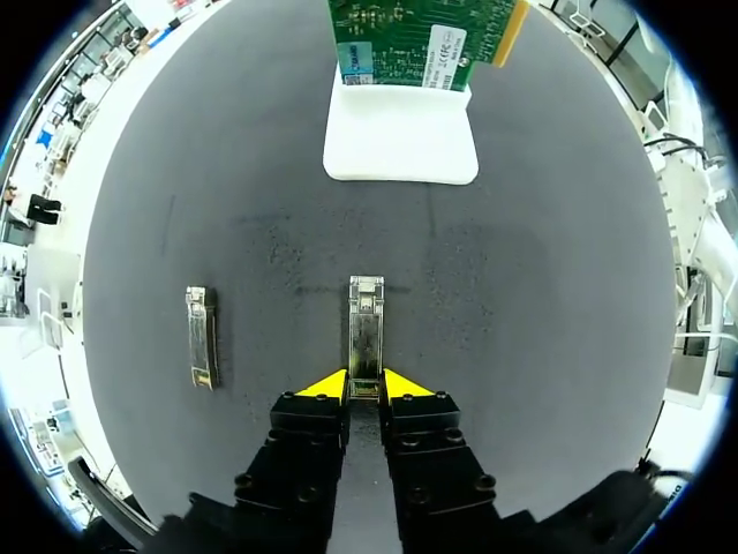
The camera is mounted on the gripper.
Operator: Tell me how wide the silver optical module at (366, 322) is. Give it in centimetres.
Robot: 1.5 cm
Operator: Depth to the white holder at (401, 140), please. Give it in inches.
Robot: 4.4 in
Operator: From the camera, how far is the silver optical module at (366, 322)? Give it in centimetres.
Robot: 10.6 cm
